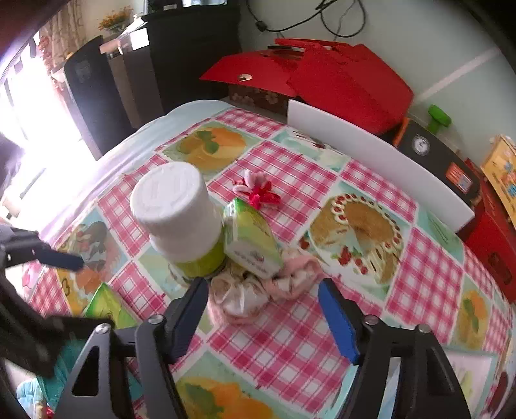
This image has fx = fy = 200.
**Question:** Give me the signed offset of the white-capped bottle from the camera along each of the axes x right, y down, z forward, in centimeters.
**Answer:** (-4.8, -1.2, 10.2)

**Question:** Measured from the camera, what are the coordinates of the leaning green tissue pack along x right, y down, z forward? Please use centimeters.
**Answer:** (-0.7, 0.9, 13.8)

